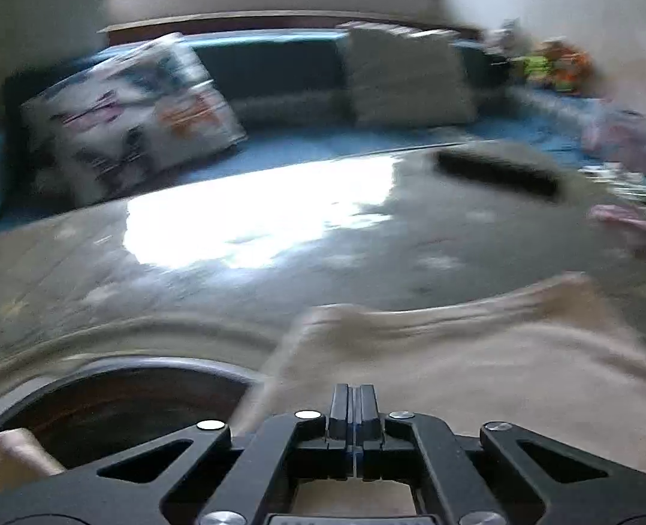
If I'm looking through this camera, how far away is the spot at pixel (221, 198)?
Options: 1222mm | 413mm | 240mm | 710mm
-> 413mm
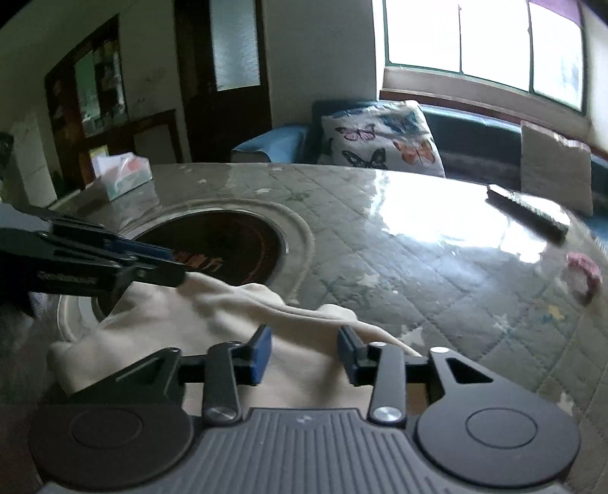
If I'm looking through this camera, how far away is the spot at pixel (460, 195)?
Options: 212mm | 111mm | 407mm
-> 407mm
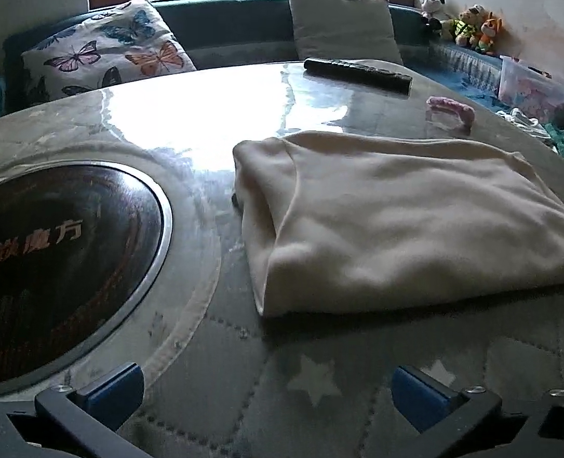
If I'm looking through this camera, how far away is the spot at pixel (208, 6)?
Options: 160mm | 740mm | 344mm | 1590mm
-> 1590mm
